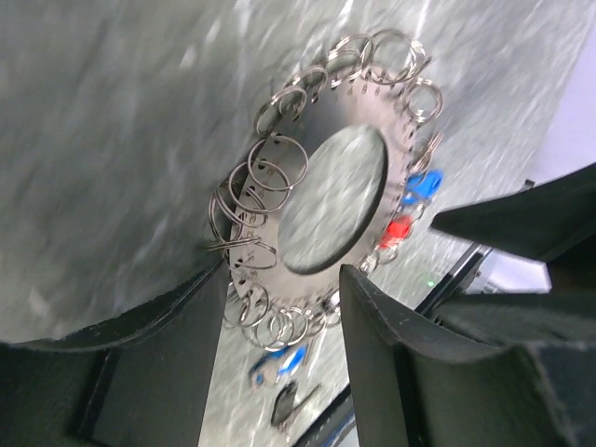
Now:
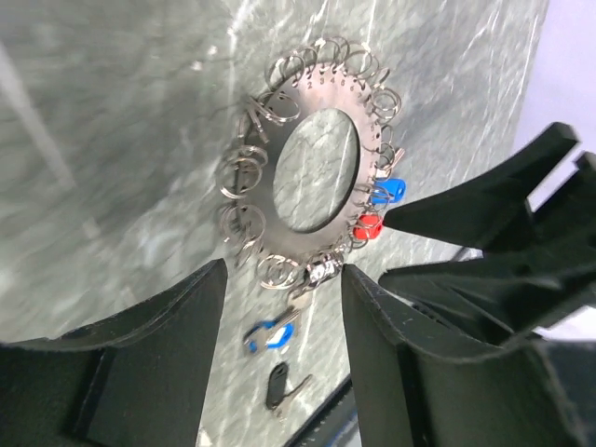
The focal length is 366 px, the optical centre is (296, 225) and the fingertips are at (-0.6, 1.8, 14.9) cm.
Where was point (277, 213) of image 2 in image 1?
[296, 235]
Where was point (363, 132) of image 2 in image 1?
[393, 136]
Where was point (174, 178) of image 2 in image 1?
[159, 218]
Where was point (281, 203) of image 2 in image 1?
[301, 223]
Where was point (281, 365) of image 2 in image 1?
[290, 385]
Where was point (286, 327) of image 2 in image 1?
[297, 351]
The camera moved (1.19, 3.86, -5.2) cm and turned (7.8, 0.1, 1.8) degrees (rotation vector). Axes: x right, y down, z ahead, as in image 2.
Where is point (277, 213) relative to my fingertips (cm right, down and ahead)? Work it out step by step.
Same point in image 1: (296, 235)
Lens distortion: small
Corrected for the turn = (296, 235) rotated by (-7.8, -0.1, -1.8) degrees = (296, 285)
Disparity in y = 285 - 213 = 72 px
Pixels from centre = 285 - 225 = 60 px
Depth = (focal length · move down - pixels from centre · move ahead) / disparity = (366 · 3.86 - 60 · (-5.2)) / 72 = (1412.76 - (-312)) / 72 = 1724.76 / 72 = 24.0 cm
Right of the camera = (x - centre x) · depth / focal length = (277 - 296) · 24.0 / 366 = -1.2 cm
Down from the camera = (y - centre y) · depth / focal length = (213 - 225) · 24.0 / 366 = -0.8 cm
Offset = (right, down, depth) - fingertips = (-1.2, -0.8, 24.0) - (-0.6, 1.8, 14.9) = (-0.6, -2.6, 9.1) cm
Is that point where the fingertips would close? no
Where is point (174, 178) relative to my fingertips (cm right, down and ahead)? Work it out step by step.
Same point in image 1: (159, 218)
Lens distortion: small
Corrected for the turn = (159, 218) rotated by (-7.8, -0.1, -1.8) degrees = (158, 272)
Disparity in y = 272 - 178 = 94 px
Pixels from centre = 272 - 225 = 47 px
Depth = (focal length · move down - pixels from centre · move ahead) / disparity = (366 · 3.86 - 47 · (-5.2)) / 94 = (1412.76 - (-244.4)) / 94 = 1657.16 / 94 = 17.6 cm
Right of the camera = (x - centre x) · depth / focal length = (174 - 296) · 17.6 / 366 = -5.9 cm
Down from the camera = (y - centre y) · depth / focal length = (178 - 225) · 17.6 / 366 = -2.3 cm
Offset = (right, down, depth) - fingertips = (-5.9, -2.3, 17.6) - (-0.6, 1.8, 14.9) = (-5.3, -4.1, 2.7) cm
Is that point where the fingertips would close? no
